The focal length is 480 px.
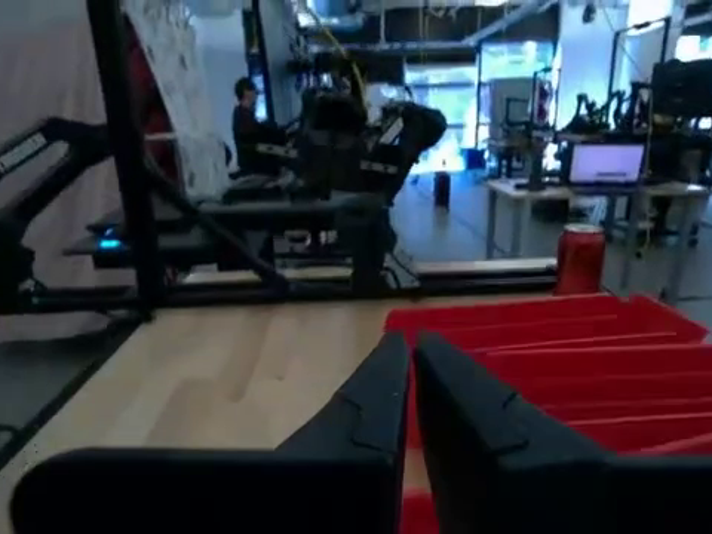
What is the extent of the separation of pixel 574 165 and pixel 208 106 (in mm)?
2080

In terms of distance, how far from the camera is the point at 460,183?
16.798 feet

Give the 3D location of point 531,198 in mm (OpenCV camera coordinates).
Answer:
(954, -374, 2597)

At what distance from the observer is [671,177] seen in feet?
10.336

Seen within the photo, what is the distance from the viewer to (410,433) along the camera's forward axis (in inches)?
16.70

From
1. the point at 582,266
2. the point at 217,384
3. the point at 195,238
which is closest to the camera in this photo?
the point at 217,384

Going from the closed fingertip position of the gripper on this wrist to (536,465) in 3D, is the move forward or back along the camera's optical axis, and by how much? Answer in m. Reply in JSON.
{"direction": "back", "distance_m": 0.058}

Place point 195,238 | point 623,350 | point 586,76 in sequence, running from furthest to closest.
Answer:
point 586,76, point 195,238, point 623,350

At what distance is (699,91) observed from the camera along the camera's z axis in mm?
3213

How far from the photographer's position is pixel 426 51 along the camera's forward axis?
16.372 ft

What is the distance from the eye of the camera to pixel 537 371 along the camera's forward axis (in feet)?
1.317

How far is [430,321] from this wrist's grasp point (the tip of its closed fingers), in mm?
397

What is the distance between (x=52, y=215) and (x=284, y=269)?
171.3 cm

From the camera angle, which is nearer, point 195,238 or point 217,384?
point 217,384

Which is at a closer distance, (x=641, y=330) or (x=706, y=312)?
(x=641, y=330)

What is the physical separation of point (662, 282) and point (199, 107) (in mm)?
3086

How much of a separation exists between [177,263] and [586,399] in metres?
0.976

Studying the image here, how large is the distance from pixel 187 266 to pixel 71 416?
0.663 metres

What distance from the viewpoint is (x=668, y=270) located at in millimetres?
3352

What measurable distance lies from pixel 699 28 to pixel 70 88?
5.450 m

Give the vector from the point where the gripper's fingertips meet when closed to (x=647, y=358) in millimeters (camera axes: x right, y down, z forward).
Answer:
(233, 58, 289)

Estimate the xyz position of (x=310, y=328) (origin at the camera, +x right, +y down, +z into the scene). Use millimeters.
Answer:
(-65, 89, 697)

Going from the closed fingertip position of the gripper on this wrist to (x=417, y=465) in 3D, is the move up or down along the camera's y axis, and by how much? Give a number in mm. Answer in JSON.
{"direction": "down", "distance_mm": 156}

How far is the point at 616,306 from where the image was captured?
1.644 feet

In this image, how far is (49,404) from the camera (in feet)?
1.741

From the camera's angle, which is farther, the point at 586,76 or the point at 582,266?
the point at 586,76

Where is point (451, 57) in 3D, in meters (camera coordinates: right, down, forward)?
(1.006, -2.207, 5.039)
